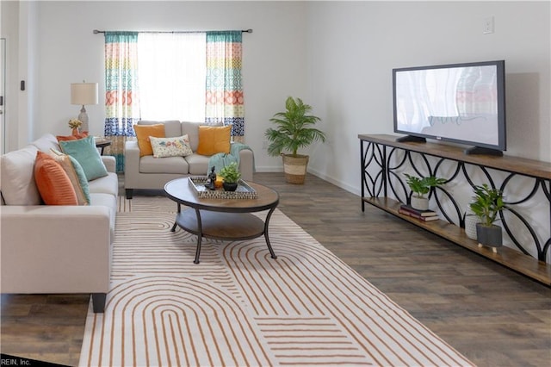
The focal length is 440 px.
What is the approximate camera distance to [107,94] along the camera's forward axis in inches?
277

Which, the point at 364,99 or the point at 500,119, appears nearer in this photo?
the point at 500,119

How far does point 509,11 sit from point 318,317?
256 centimetres

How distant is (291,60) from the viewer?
7.56 meters

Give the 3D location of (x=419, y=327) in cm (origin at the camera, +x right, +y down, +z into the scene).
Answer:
(71, 71, 218)

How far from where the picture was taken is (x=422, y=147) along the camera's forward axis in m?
3.67

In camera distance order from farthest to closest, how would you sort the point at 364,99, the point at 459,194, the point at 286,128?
the point at 286,128 > the point at 364,99 > the point at 459,194

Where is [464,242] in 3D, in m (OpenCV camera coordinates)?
(1.34, 0.42, 3.13)

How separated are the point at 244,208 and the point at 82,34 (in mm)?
5491

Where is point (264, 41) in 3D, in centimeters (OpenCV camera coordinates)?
(-18, -238, 744)

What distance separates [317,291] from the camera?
2627 mm

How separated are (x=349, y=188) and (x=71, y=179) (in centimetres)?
389

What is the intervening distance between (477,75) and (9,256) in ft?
10.4

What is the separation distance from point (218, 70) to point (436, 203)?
4535 mm

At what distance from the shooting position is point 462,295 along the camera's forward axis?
2590 mm

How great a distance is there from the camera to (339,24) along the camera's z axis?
6.15 meters

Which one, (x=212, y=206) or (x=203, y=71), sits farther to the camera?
(x=203, y=71)

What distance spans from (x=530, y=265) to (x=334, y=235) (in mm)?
1540

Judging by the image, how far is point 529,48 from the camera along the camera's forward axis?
303 cm

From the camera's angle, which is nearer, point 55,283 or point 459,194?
point 55,283

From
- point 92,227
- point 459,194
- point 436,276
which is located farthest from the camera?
point 459,194

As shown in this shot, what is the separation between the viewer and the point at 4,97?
674cm

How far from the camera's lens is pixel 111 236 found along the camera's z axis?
8.34 feet
